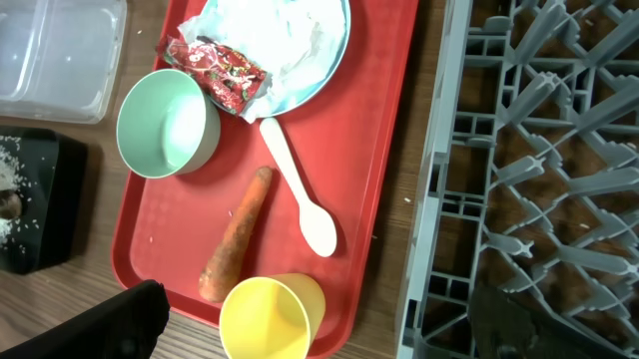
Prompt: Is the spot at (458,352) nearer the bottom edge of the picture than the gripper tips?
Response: Yes.

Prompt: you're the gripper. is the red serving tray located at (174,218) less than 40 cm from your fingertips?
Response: Yes.

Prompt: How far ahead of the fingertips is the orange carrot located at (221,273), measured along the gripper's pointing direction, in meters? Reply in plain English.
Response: Along the gripper's pointing direction, the orange carrot located at (221,273) lies ahead of the fingertips by 0.176 m.

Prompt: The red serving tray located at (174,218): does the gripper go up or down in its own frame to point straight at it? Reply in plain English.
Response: For pointing at the red serving tray located at (174,218), the required vertical shift in the tool frame is down.

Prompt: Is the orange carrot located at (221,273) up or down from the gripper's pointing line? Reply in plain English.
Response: For pointing at the orange carrot located at (221,273), the required vertical shift in the gripper frame is down.

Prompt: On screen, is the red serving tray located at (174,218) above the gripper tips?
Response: Yes.

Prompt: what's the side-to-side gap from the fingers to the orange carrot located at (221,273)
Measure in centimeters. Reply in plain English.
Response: The horizontal offset in the image from the tool tip to the orange carrot located at (221,273) is 9.4 cm left.

